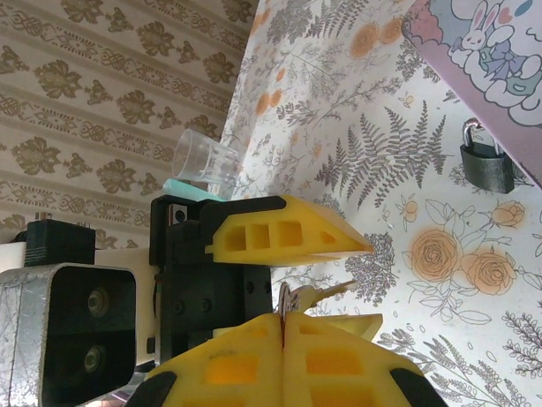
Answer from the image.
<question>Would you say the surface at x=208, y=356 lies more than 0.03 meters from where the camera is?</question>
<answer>Yes.</answer>
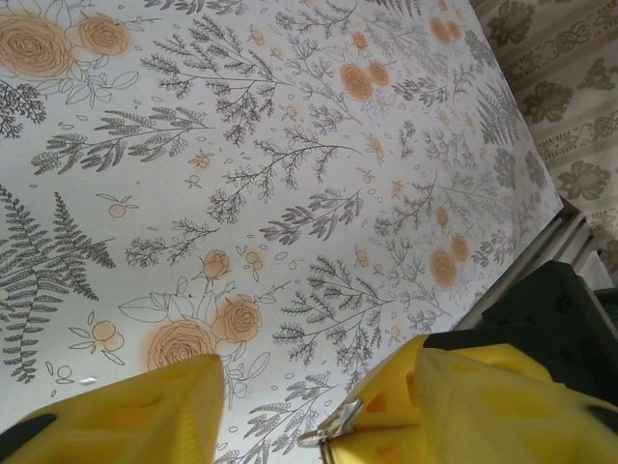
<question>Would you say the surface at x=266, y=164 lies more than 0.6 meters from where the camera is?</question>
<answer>No.</answer>
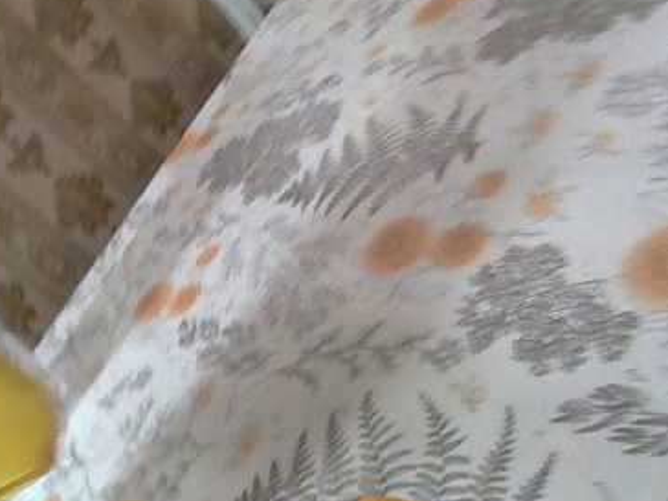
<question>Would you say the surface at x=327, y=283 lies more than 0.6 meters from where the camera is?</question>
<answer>No.</answer>
